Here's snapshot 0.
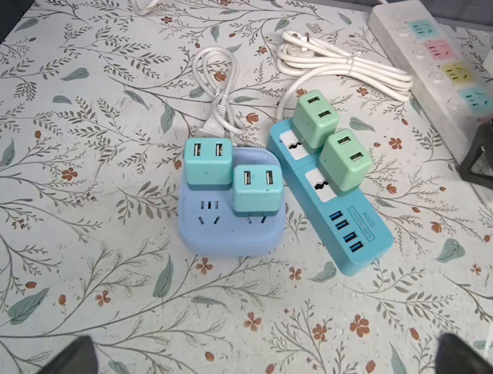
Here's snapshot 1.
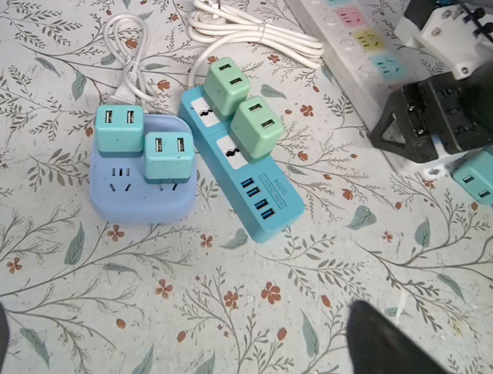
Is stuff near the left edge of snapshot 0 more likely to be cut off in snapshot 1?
yes

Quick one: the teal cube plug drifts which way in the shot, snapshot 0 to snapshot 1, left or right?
left

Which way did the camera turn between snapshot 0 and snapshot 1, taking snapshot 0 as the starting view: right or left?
right

